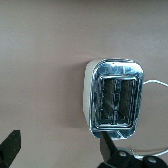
Along the gripper's pointing direction, the toaster at (113,98) lies ahead of the fingertips by 23.7 centimetres.
The lateral move that lines the hand up with the toaster at (113,98) is 14.1 centimetres to the right.
